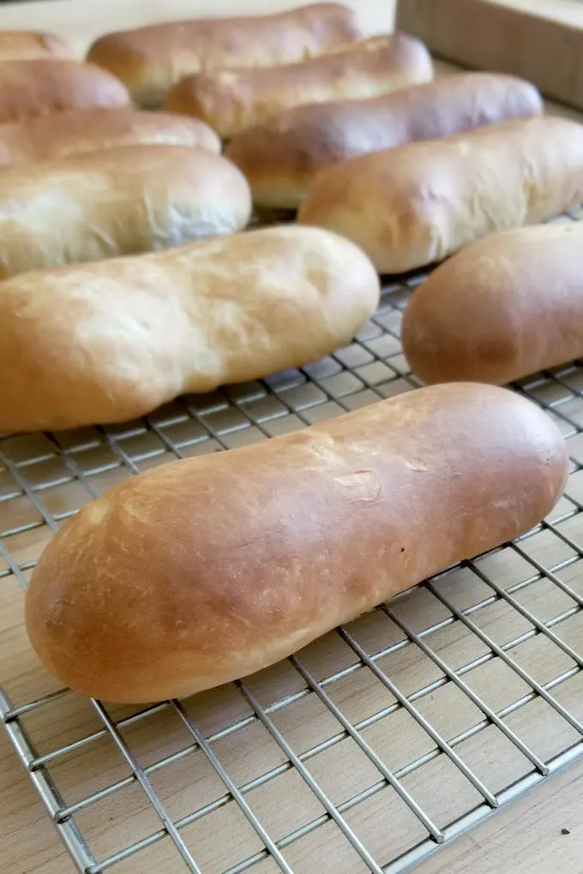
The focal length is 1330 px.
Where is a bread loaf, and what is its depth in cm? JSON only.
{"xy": [283, 541], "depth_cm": 35.9}
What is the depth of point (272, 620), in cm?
35.5
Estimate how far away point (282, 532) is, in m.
0.359
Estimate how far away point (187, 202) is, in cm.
53.0
